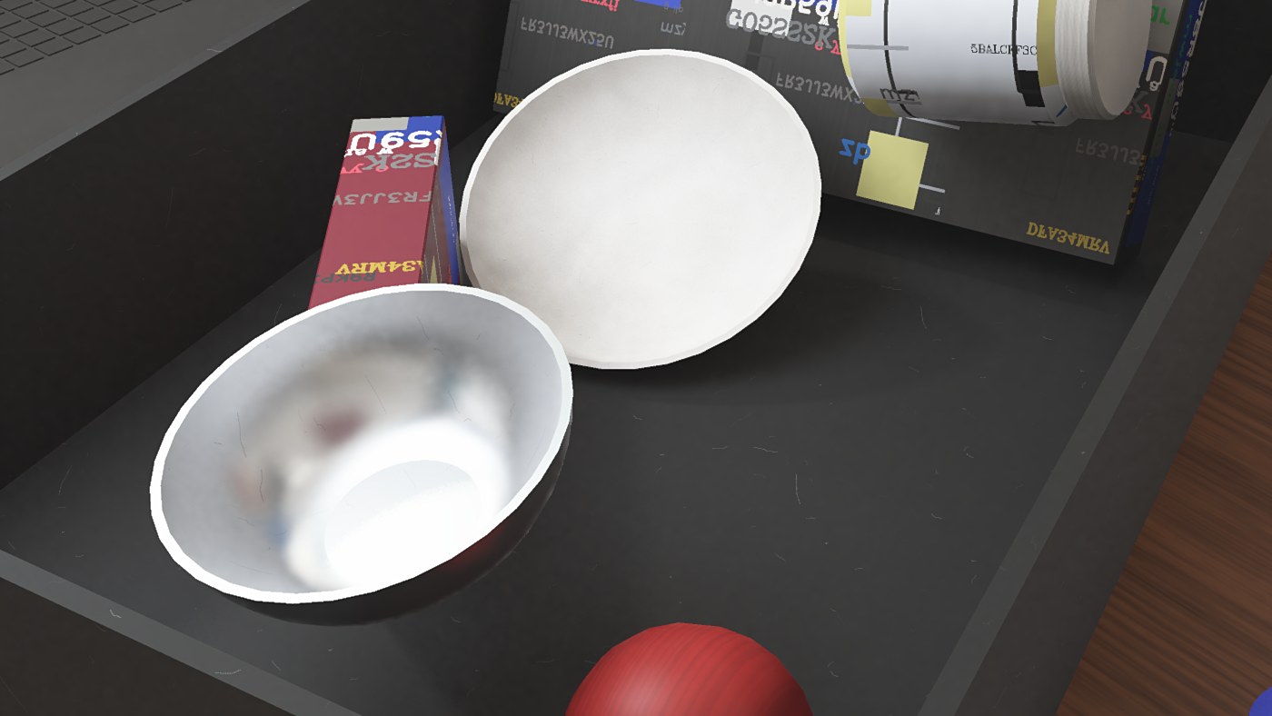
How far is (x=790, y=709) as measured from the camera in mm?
437

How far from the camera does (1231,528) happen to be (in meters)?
0.588

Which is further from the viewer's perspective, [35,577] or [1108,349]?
[1108,349]

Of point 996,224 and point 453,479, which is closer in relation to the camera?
point 453,479

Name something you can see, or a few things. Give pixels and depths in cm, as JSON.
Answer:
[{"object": "bowl", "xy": [367, 455], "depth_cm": 52.3}]

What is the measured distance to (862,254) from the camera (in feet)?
2.418

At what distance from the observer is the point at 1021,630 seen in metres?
0.415

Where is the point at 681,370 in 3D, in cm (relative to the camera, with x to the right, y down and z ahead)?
(1.9, 0.5, 67.0)

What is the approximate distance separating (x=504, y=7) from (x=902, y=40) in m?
0.282

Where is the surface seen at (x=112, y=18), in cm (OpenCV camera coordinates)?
(-31.4, -20.3, 95.9)

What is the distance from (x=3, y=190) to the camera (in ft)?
1.912

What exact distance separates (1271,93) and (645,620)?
30.7 centimetres

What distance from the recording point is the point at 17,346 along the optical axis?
0.609 m

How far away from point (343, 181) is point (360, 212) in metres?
0.026

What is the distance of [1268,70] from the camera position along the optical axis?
0.781 metres

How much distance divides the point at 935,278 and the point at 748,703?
335 mm

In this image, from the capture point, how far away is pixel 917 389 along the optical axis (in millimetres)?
654
